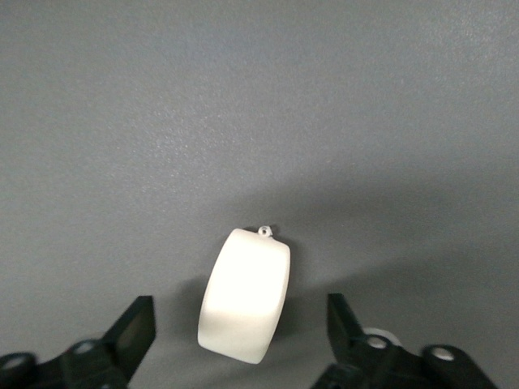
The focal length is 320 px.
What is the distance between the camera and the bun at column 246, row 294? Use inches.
5.8 inches
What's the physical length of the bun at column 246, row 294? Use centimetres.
6.8 centimetres
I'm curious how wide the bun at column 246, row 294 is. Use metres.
0.038 metres
